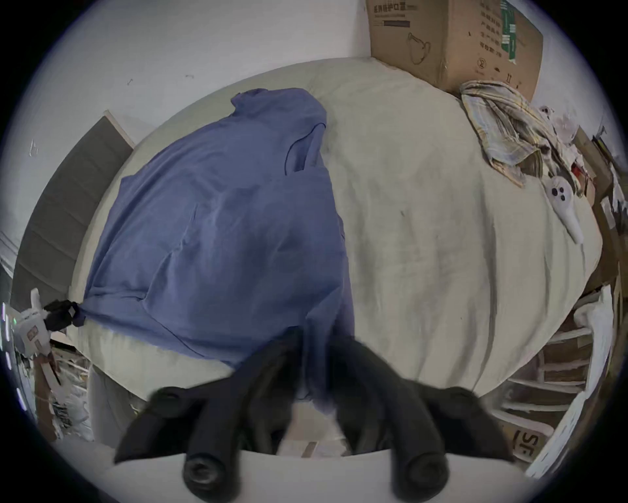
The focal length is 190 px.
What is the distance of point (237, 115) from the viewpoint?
0.312 meters

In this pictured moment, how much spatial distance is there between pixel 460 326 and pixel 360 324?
0.282ft

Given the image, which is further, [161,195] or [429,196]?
[161,195]

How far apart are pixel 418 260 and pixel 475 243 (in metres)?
0.071

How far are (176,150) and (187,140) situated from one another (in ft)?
0.119

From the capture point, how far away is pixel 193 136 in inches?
13.55

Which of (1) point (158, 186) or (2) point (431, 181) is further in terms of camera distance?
(1) point (158, 186)

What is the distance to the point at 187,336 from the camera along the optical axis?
160mm

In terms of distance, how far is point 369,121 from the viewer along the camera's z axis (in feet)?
0.777

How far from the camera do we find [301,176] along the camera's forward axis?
191 mm

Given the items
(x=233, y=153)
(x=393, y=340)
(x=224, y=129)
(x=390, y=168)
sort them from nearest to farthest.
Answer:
(x=393, y=340)
(x=390, y=168)
(x=233, y=153)
(x=224, y=129)

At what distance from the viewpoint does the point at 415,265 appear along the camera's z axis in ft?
0.459

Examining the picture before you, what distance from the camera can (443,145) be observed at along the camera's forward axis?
0.650 feet

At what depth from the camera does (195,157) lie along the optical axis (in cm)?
28.2

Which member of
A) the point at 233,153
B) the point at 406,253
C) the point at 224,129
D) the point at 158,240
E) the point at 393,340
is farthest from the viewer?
the point at 224,129

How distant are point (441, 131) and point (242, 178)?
318 millimetres

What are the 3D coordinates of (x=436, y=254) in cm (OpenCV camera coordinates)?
(10.7, 0.3, 14.0)

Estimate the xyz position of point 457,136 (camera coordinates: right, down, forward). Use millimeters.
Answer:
(237, -190, 206)

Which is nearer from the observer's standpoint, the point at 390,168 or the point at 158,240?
the point at 390,168

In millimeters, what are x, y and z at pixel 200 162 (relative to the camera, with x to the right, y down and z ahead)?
(-204, -160, 267)

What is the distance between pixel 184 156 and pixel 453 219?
0.475 metres

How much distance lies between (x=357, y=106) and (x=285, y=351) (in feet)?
1.220

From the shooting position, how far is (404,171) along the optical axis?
18.5cm
